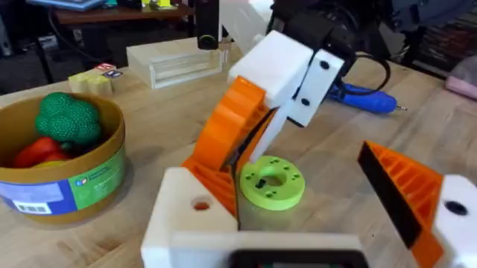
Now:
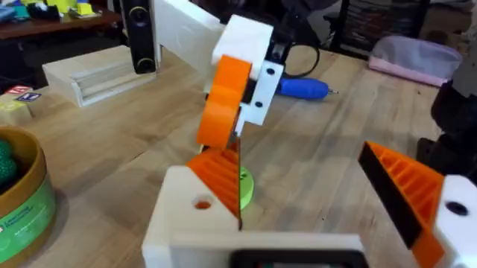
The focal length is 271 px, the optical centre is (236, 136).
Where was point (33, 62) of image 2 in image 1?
[113, 45]
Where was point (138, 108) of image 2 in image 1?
[202, 97]
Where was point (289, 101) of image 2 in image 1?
[352, 111]
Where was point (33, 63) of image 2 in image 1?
[113, 47]
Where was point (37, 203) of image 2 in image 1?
[114, 165]
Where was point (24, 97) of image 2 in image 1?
[109, 74]
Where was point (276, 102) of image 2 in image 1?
[337, 110]
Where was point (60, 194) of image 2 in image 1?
[129, 163]
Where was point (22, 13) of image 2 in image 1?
[112, 1]
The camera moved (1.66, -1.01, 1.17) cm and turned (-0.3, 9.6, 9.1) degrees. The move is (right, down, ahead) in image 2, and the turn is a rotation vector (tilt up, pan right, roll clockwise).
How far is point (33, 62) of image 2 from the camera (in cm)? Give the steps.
In image 1: (113, 45)
Lens distortion: small
Without the rotation = (113, 45) rotated by (0.3, -9.6, -9.1) degrees = (38, 61)
Parallax in x = 38 - 33 = 5 px, too small to triangulate
Depth by eye ≈ 259.2 cm
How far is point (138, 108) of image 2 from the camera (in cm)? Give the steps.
In image 1: (202, 97)
Lens distortion: small
Without the rotation = (202, 97) rotated by (0.3, -9.6, -9.1) degrees = (148, 104)
Parallax in x = 148 - 138 = 10 px
Pixels from centre = 148 - 236 = -88 px
Depth = (focal length × move right - pixels from centre × move ahead) / parallax = (271 × 1.66 - (-88) × 1.17) / 10 = (449.86 - (-102.96)) / 10 = 552.82 / 10 = 55.3 cm
